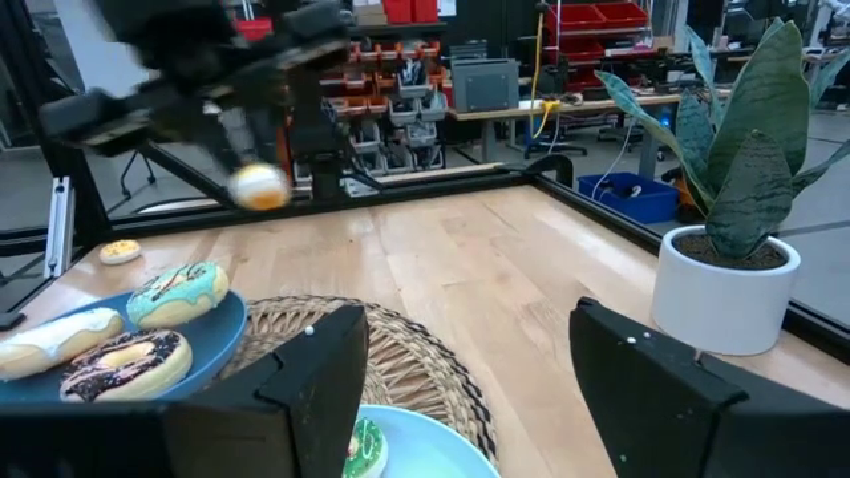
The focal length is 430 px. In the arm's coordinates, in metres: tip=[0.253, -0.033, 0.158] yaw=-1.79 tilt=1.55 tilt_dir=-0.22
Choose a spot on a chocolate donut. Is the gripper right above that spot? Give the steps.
Chocolate donut: at (126, 365)
Spot straight below the gripper: below the image
Offset right in the image ≈ -0.239 m
Offset up in the image ≈ 0.159 m
Image right, in the arm's axes = (cos(yaw), sin(yaw)) = (cos(-1.79), sin(-1.79)) = (-0.217, -0.976)
Image up, in the arm's axes = (-sin(yaw), cos(yaw)) = (0.976, -0.217)
Move = offset right · image right + offset up · image up = -0.239 · (-0.217, -0.976) + 0.159 · (0.976, -0.217) = (0.207, 0.199) m
Target = tip + move = (0.253, -0.033) + (0.207, 0.199) = (0.460, 0.166) m
Length of the move = √(0.207² + 0.199²) = 0.287 m
Lined up (within 0.02 m)? 0.287 ≥ 0.02, so no
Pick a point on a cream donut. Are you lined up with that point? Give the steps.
Cream donut: at (53, 337)
Spot straight below the gripper: below the image
Offset right in the image ≈ -0.301 m
Offset up in the image ≈ 0.177 m
Image right, in the arm's axes = (cos(yaw), sin(yaw)) = (cos(-1.79), sin(-1.79)) = (-0.217, -0.976)
Image up, in the arm's axes = (-sin(yaw), cos(yaw)) = (0.976, -0.217)
Move = offset right · image right + offset up · image up = -0.301 · (-0.217, -0.976) + 0.177 · (0.976, -0.217) = (0.238, 0.255) m
Target = tip + move = (0.253, -0.033) + (0.238, 0.255) = (0.491, 0.222) m
Length of the move = √(0.238² + 0.255²) = 0.349 m
Lined up (within 0.02 m)? 0.349 ≥ 0.02, so no
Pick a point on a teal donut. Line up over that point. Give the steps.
Teal donut: at (179, 292)
Spot straight below the gripper: below the image
Offset right in the image ≈ -0.226 m
Offset up in the image ≈ 0.221 m
Image right, in the arm's axes = (cos(yaw), sin(yaw)) = (cos(-1.79), sin(-1.79)) = (-0.217, -0.976)
Image up, in the arm's axes = (-sin(yaw), cos(yaw)) = (0.976, -0.217)
Move = offset right · image right + offset up · image up = -0.226 · (-0.217, -0.976) + 0.221 · (0.976, -0.217) = (0.265, 0.173) m
Target = tip + move = (0.253, -0.033) + (0.265, 0.173) = (0.518, 0.140) m
Length of the move = √(0.265² + 0.173²) = 0.316 m
Lined up already (within 0.02 m)? 0.316 ≥ 0.02, so no
